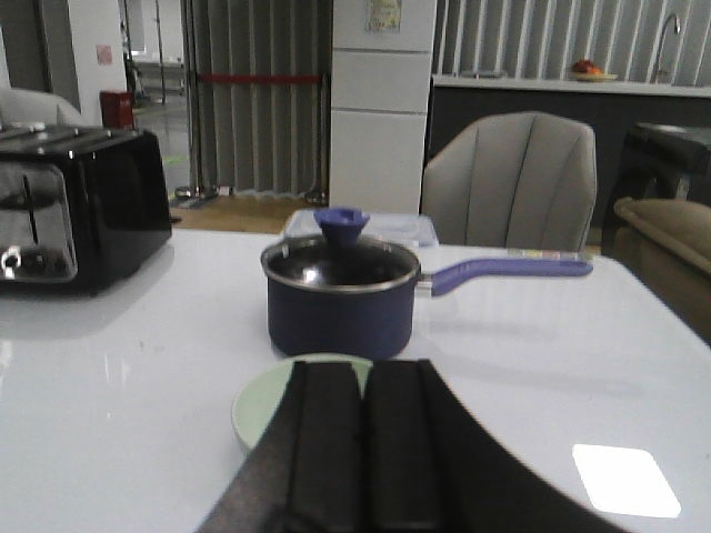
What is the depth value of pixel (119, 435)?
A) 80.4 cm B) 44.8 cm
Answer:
B)
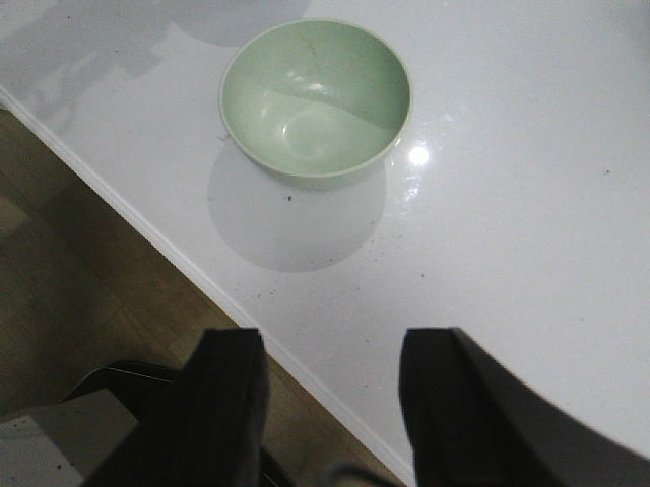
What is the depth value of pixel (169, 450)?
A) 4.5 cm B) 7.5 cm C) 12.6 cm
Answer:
B)
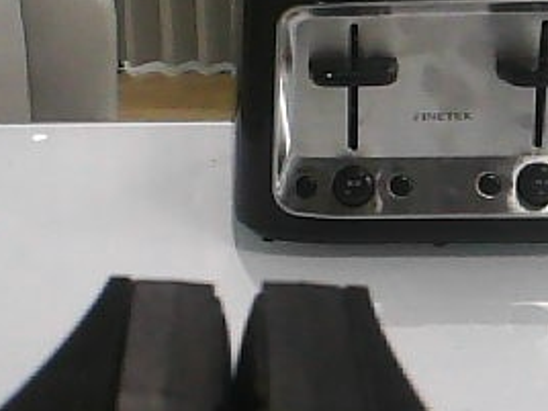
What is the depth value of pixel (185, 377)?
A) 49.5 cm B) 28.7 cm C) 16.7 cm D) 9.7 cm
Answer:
D)
